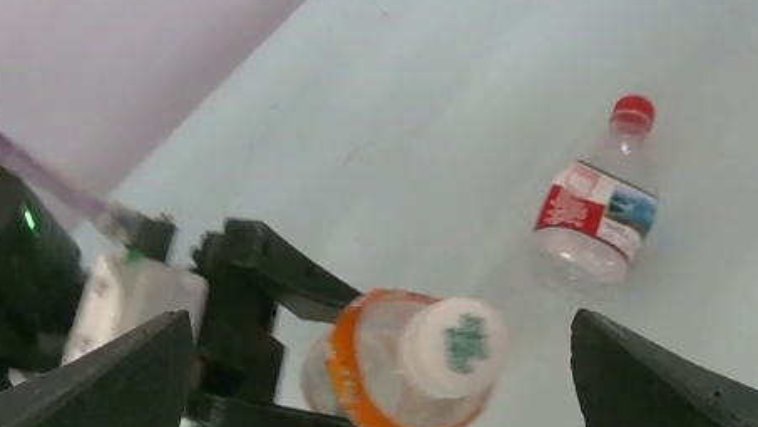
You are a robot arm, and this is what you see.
Which side of the red-and-white label at (589,203) would I tap, right or left as seen in the image, to move it closer to the white cap at (455,342)? right
For an arm entering from the right edge of the camera's view, which of the white cap at (455,342) or the red-and-white label at (589,203) is first in line? the red-and-white label
Does the red-and-white label at (589,203) fail to be nearer the lens than the white cap at (455,342)? yes
